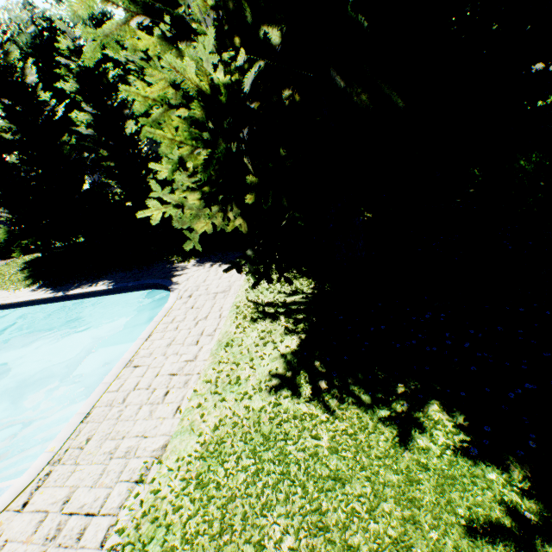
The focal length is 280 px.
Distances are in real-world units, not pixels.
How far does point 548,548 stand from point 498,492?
0.56 metres

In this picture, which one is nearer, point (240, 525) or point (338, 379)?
point (240, 525)

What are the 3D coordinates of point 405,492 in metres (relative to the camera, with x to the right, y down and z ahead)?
(1.71, 2.84, 3.63)

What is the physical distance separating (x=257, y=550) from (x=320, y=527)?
32.4 inches

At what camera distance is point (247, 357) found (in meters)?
6.66

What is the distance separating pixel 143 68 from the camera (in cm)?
1427

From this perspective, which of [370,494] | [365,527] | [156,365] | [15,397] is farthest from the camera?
[15,397]

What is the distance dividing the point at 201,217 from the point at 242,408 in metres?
4.82

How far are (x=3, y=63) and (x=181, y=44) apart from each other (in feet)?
66.9

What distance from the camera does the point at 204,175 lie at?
397 cm

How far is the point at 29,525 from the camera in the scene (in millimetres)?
4316

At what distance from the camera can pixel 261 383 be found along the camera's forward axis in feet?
19.2

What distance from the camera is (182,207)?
22.4 ft

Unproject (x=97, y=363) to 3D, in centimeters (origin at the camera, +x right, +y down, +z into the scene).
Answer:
(-742, 363, 1145)

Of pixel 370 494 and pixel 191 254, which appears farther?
pixel 191 254

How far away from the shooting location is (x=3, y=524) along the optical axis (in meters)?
4.41

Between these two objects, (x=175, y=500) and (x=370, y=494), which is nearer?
(x=370, y=494)

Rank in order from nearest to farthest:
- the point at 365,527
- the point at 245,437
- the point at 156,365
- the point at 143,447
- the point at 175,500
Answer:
the point at 365,527
the point at 175,500
the point at 245,437
the point at 143,447
the point at 156,365

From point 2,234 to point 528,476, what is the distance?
97.1ft

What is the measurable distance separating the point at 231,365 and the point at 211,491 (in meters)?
2.62

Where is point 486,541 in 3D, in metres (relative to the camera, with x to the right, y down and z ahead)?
(2.39, 3.01, 3.13)

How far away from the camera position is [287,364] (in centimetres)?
615

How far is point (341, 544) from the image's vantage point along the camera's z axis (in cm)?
333
